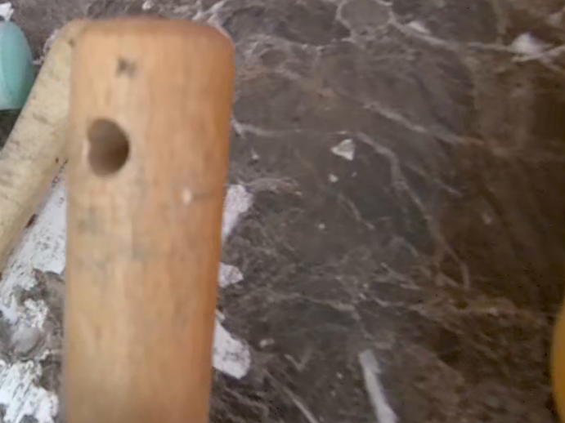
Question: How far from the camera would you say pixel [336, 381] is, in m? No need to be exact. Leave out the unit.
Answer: 0.18

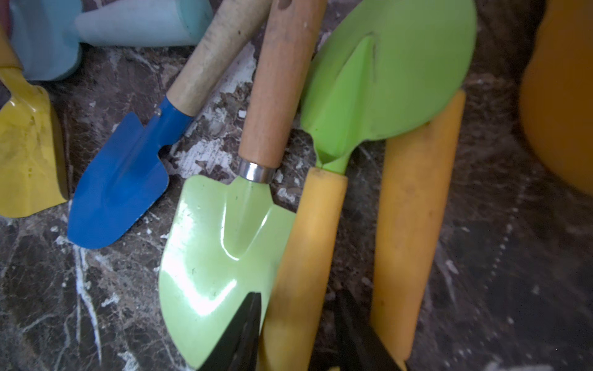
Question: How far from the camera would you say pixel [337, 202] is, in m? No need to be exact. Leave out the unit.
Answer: 0.08

